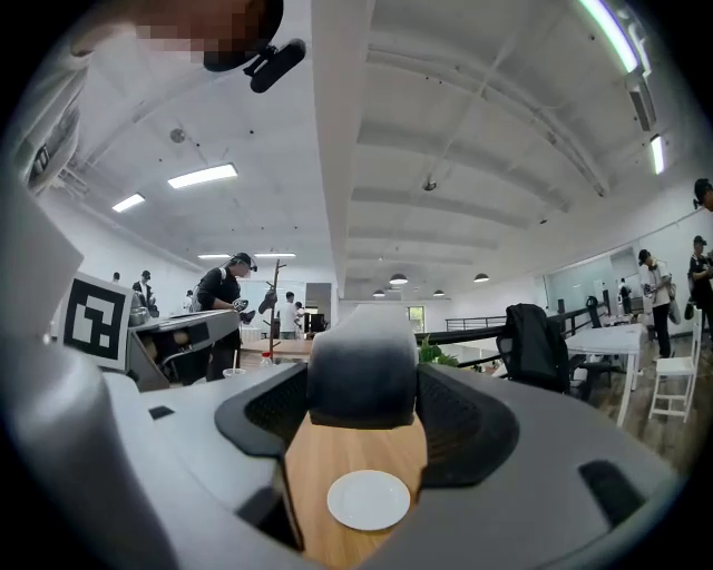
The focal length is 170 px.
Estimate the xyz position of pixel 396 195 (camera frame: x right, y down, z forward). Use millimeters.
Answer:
(769, -1878, 3325)

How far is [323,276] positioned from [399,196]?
144.16 inches

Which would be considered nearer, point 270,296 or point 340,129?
point 340,129

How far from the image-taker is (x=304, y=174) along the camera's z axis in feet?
9.01

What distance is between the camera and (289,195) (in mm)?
3286

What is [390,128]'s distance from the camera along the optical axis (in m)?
1.84

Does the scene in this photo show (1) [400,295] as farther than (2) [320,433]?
Yes

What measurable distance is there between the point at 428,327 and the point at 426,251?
12.559 feet

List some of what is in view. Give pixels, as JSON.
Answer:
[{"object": "plate", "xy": [370, 500]}]

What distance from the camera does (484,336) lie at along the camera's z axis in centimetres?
103.3

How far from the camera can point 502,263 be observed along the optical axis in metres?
5.13

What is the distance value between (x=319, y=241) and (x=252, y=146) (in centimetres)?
356.9

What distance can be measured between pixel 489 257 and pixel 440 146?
5.49 m

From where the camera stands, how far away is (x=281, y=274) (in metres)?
5.72

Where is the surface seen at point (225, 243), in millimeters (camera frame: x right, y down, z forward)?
(-4997, -1490, 5225)

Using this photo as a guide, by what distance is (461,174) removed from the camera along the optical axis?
255.4cm

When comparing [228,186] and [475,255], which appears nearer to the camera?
[228,186]

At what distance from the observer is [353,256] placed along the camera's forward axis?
5.96m
